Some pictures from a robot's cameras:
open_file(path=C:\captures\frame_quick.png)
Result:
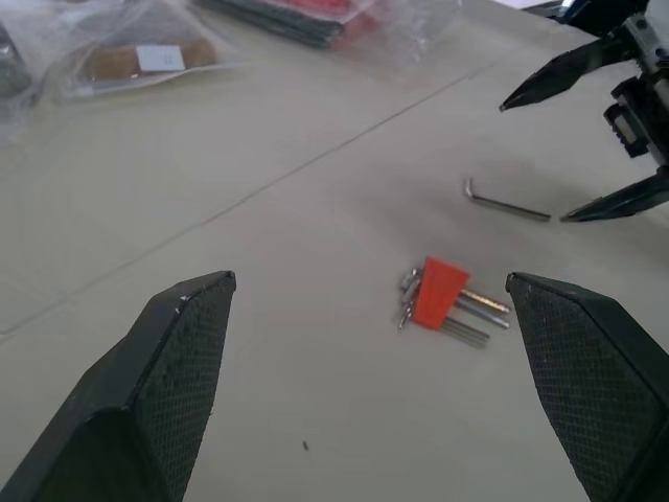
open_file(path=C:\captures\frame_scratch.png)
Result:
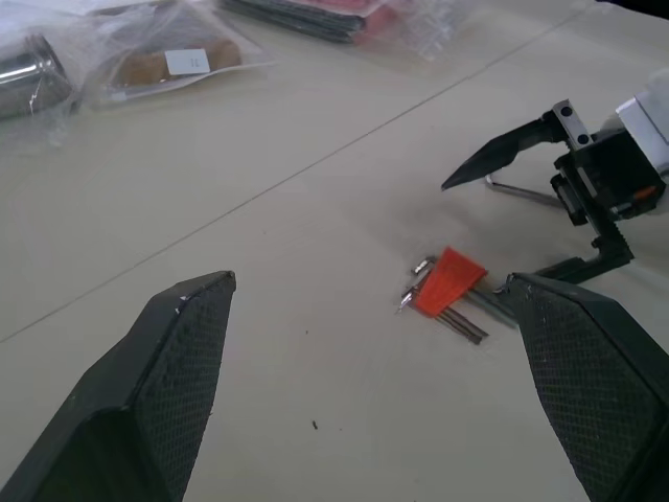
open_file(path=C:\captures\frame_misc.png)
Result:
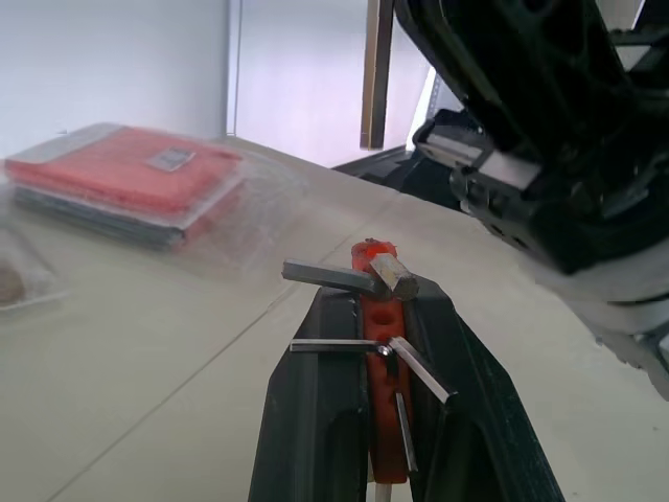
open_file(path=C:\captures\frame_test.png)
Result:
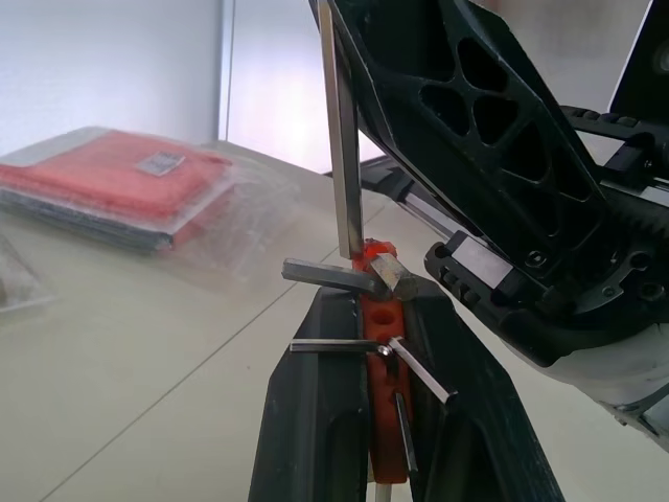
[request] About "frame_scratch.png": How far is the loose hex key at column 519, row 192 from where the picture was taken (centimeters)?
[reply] approximately 31.6 centimetres
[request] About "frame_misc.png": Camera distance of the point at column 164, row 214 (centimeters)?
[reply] approximately 45.8 centimetres
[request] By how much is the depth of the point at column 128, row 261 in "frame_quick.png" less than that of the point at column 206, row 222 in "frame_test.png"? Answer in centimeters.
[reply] 24.5 centimetres
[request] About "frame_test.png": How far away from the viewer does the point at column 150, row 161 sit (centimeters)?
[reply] approximately 52.8 centimetres
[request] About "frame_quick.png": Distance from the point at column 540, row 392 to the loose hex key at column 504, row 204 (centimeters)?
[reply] approximately 26.5 centimetres
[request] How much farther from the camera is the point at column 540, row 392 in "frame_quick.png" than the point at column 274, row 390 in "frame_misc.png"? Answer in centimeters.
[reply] 2.8 centimetres
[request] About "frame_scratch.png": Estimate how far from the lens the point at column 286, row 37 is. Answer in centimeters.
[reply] approximately 50.9 centimetres
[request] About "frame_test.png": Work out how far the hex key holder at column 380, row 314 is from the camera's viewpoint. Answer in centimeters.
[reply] approximately 7.6 centimetres
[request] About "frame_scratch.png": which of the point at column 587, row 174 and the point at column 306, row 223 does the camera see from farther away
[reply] the point at column 306, row 223
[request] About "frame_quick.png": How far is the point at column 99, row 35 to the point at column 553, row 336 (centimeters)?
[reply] approximately 46.9 centimetres
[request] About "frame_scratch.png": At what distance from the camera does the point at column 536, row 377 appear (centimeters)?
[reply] approximately 9.0 centimetres
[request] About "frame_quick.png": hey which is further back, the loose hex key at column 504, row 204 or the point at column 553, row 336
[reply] the loose hex key at column 504, row 204
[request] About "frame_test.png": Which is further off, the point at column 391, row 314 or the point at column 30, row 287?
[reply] the point at column 30, row 287
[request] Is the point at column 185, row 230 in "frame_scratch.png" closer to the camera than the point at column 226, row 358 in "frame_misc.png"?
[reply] yes
